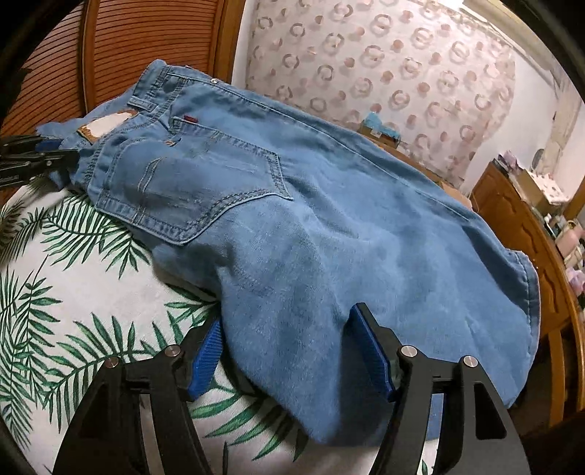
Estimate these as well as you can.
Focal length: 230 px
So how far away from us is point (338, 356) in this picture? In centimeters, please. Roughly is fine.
10 cm.
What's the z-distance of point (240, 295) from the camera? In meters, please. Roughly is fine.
0.10 m.
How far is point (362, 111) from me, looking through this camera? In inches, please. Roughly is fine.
61 in.
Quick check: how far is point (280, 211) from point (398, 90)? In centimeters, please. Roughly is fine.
192 cm.
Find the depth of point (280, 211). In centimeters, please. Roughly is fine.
12 cm.
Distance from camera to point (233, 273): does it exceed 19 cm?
No.
